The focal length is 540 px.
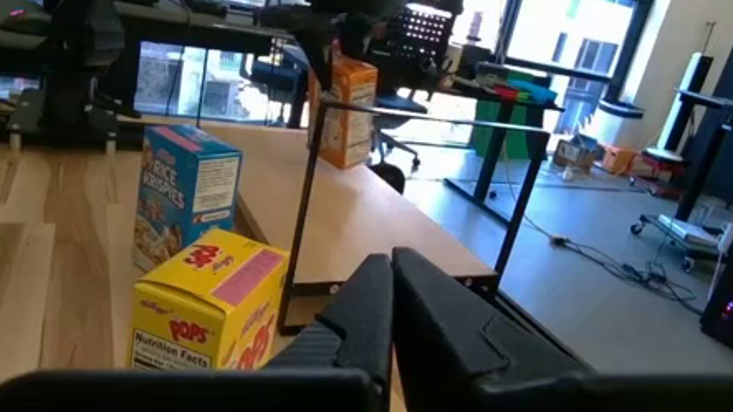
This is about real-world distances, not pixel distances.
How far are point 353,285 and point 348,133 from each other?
549 millimetres

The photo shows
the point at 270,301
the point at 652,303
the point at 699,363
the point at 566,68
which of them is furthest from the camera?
the point at 566,68

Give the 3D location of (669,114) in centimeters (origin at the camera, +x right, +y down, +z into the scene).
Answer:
(268.8, -81.4, 483.3)

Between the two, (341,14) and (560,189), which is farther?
(560,189)

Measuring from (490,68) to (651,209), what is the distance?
6.732 ft

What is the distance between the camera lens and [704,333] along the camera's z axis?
255.5 centimetres

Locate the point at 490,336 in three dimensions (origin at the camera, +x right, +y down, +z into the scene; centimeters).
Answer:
(1.6, 1.6, 7.0)

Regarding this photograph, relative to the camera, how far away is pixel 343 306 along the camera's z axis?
79 millimetres

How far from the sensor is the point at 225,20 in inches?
45.56

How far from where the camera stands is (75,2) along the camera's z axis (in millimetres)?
595

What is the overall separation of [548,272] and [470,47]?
1.316m

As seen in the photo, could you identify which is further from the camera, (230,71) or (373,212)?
(230,71)

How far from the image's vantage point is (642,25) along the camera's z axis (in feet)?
15.287

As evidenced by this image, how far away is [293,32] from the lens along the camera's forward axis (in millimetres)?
534

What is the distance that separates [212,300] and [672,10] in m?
5.291

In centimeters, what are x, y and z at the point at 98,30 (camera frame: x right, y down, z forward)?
(-31.8, -20.8, 60.9)

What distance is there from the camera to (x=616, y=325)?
94.44 inches

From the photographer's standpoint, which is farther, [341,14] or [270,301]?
[341,14]

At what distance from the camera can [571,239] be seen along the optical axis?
3.283 meters

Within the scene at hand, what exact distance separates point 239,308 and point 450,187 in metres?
3.646

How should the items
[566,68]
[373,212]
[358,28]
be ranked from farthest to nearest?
1. [566,68]
2. [358,28]
3. [373,212]

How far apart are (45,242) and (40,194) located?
10.2 cm

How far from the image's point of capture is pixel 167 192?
1.335 feet
